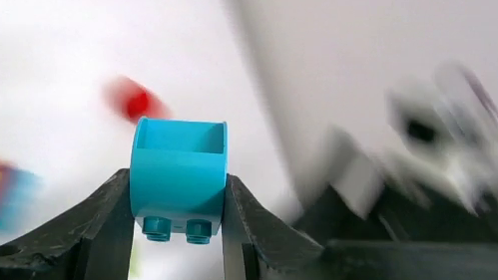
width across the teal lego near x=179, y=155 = 3 centimetres
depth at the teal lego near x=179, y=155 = 13 centimetres
